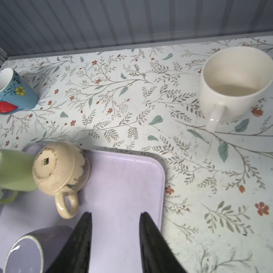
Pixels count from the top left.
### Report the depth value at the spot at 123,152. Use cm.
32.9 centimeters.

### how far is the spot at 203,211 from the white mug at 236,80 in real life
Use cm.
21.3 centimeters.

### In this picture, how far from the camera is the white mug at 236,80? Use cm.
28.5 centimeters.

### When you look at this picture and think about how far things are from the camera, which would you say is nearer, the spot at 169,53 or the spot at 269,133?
The spot at 269,133.

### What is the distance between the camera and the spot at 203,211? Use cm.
26.3 centimeters.

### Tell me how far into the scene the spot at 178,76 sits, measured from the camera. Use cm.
36.5 centimeters.

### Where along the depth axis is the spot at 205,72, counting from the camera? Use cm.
24.6 centimeters.

